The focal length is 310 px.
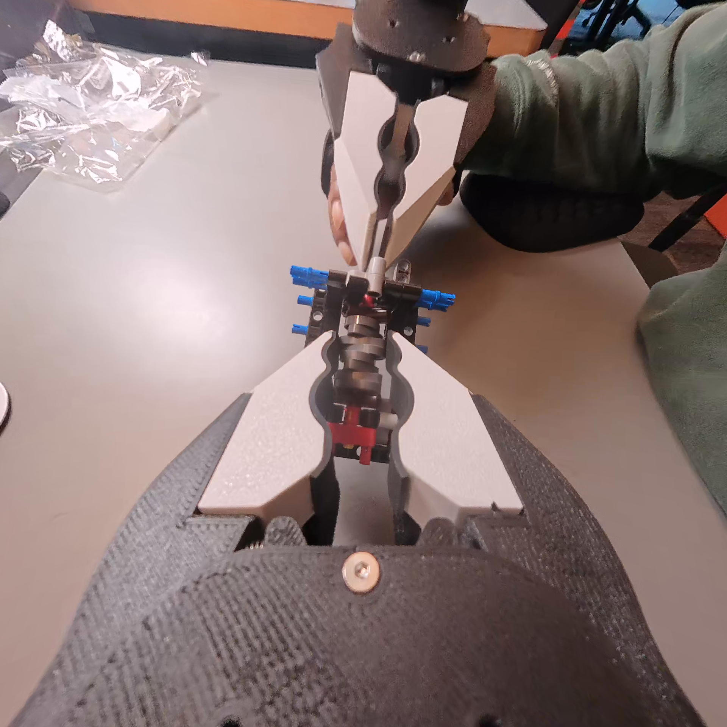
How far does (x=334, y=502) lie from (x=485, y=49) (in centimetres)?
25.8

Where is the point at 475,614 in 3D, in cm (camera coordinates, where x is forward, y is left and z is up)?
(4.5, -1.7, -3.7)

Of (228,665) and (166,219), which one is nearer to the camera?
(228,665)

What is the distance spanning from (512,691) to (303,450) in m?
0.054

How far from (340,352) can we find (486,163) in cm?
25.9

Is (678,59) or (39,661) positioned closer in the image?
(39,661)

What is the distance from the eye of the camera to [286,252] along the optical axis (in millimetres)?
264

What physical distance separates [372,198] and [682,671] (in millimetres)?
270

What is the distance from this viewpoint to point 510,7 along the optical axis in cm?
46.8

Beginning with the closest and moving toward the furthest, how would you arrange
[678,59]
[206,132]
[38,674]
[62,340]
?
[38,674]
[62,340]
[678,59]
[206,132]

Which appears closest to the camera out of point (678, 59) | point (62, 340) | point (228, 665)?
point (228, 665)

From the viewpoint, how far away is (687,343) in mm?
222

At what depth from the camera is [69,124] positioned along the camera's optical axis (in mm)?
305

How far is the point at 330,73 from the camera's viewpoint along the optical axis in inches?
6.01

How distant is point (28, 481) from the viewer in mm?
164

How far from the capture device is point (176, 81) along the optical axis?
0.359 metres

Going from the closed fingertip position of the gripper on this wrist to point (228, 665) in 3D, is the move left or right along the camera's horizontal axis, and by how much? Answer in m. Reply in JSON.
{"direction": "left", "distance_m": 0.018}

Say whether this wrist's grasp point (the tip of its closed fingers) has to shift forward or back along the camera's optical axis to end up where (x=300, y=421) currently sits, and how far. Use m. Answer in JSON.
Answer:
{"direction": "back", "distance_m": 0.068}

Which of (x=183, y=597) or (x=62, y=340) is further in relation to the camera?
(x=62, y=340)

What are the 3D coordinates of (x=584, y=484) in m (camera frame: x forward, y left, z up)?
(0.187, -0.135, -0.074)

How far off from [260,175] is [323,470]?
0.341m

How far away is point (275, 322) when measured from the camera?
0.747ft

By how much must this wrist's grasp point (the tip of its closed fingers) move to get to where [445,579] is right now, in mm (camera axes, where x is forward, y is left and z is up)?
(-103, -13, -49)

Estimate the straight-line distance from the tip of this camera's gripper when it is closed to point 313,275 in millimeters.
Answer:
37

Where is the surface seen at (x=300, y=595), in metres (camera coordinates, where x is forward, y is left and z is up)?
(0.047, 0.010, -0.036)

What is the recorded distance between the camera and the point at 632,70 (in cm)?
25.5

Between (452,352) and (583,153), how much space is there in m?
0.235
